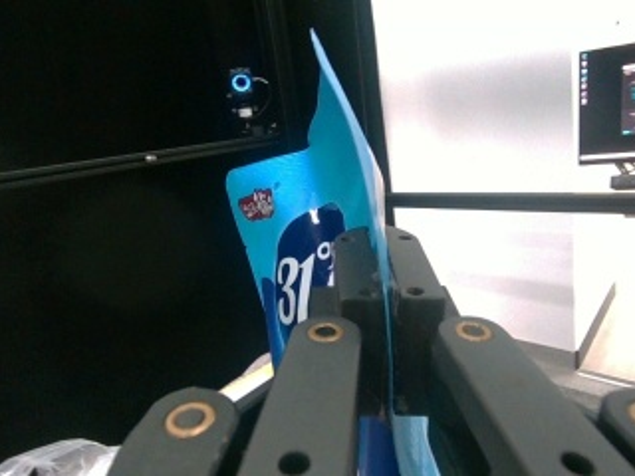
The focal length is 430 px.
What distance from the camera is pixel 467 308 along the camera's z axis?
1.87m

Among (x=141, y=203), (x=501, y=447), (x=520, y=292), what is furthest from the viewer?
(x=520, y=292)

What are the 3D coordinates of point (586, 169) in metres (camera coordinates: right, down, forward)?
(0.910, -0.232, 1.412)

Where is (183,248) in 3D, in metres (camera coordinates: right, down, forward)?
(-0.427, 0.035, 1.402)

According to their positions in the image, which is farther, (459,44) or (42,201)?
(459,44)

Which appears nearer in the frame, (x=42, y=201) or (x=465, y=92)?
(x=42, y=201)

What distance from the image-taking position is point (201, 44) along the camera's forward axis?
1.36m

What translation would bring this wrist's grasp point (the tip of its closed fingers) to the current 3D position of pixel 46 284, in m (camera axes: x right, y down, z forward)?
(-0.724, 0.116, 1.047)

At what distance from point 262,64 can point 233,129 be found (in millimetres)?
256

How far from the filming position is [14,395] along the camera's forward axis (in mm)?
1143

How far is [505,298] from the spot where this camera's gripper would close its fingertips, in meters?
1.81

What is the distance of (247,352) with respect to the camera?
1655mm

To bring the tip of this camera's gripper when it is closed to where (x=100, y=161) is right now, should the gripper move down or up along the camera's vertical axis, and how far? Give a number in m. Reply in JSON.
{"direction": "up", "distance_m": 0.211}

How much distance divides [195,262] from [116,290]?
256mm

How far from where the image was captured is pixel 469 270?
180.8 cm

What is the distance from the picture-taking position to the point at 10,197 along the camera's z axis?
3.551ft

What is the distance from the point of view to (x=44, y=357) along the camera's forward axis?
1178 mm

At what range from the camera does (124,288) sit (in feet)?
4.23

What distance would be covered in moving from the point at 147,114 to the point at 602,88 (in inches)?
54.96

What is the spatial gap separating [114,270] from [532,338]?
1.55 metres

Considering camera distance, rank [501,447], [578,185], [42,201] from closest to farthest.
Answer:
[501,447] → [42,201] → [578,185]

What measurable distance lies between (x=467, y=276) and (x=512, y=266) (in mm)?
209

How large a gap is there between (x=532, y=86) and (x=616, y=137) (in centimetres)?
31.1

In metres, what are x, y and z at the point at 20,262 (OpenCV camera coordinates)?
(-0.748, 0.063, 1.117)

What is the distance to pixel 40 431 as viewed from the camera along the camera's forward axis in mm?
1192

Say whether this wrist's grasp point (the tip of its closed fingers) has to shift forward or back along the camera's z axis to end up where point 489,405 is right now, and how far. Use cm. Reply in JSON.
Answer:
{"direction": "back", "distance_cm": 5.7}

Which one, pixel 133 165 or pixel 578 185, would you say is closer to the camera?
pixel 133 165
